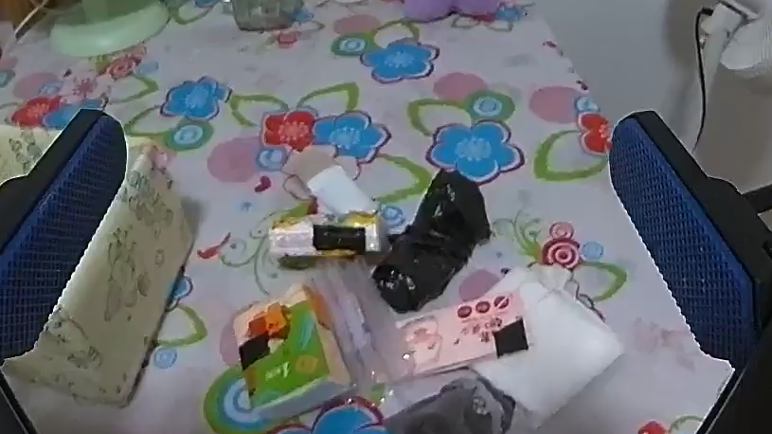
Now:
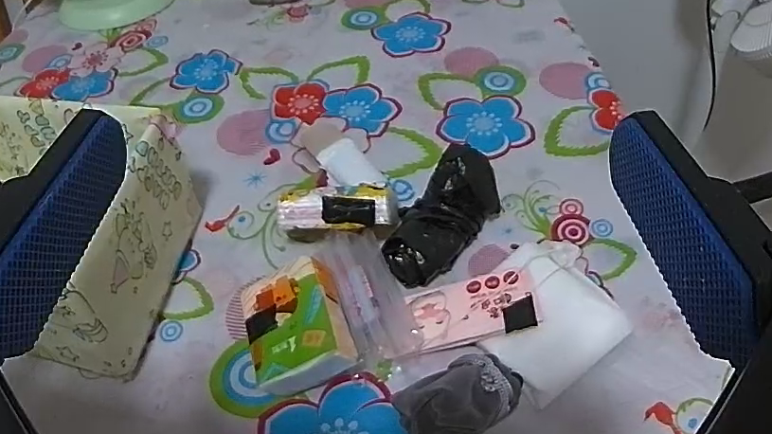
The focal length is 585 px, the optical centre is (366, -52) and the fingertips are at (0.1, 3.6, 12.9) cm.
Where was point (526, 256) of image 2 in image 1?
[516, 280]
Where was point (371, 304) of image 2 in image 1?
[363, 330]
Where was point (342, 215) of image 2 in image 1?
[333, 242]
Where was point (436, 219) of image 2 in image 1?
[426, 244]
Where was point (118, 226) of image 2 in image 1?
[111, 256]
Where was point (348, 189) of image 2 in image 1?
[338, 216]
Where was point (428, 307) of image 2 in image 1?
[420, 332]
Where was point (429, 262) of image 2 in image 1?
[420, 288]
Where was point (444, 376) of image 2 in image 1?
[436, 400]
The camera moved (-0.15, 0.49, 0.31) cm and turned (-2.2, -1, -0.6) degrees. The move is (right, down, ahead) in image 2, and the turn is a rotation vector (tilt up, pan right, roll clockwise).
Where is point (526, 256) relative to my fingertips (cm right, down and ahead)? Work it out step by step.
In image 1: (516, 280)
Lens distortion: too large to triangulate
Depth by eye ≈ 30.1 cm
Right of the camera ≈ 9.4 cm
Down from the camera ≈ 18.1 cm
From the fingertips = (right, down, depth) − fingertips = (9.4, 18.1, 30.1) − (0.1, 3.6, 12.9) = (9.3, 14.5, 17.2) cm
Would the fingertips close on that exact spot? no
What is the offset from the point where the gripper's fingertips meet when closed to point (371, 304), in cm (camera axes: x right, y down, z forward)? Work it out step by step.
In image 1: (363, 330)
Lens distortion: too large to triangulate
Depth by eye ≈ 28.2 cm
Right of the camera ≈ 0.3 cm
Down from the camera ≈ 19.8 cm
From the fingertips = (right, down, depth) − fingertips = (0.3, 19.8, 28.2) − (0.1, 3.6, 12.9) = (0.2, 16.2, 15.3) cm
Would the fingertips close on that exact spot? no
